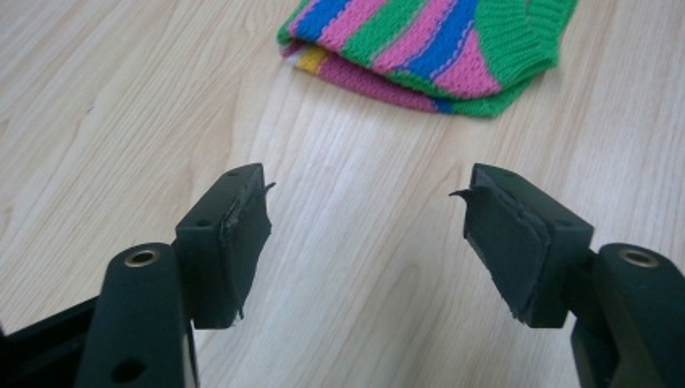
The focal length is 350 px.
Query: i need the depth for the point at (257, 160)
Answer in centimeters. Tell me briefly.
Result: The depth is 18.4 centimeters.
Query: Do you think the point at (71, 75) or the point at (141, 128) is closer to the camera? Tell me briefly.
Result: The point at (141, 128) is closer.
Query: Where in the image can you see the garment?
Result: (437, 49)
